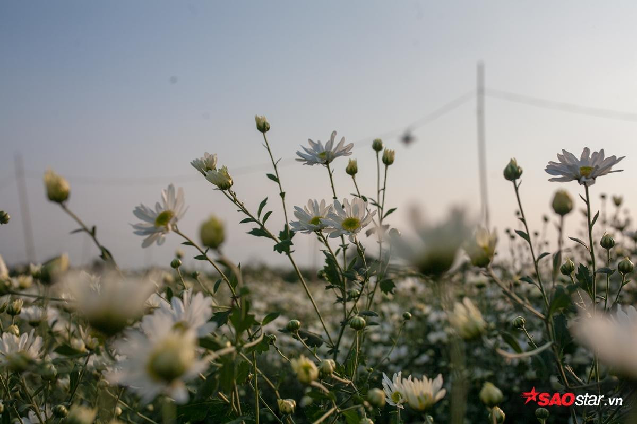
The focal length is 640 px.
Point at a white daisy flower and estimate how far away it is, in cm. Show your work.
Location: (158, 360)
Edge pixels: (107, 373), (196, 352)
Size in pixels = √((196 - 107)² + (373 - 352)²) = 91 px
Real size ≈ 4.3 cm
Depth = focal length · real size / size in pixels = 640 · 4.3 / 91 = 30.2 cm
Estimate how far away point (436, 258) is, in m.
0.354
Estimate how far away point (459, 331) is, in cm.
33.3
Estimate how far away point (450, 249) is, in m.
0.351
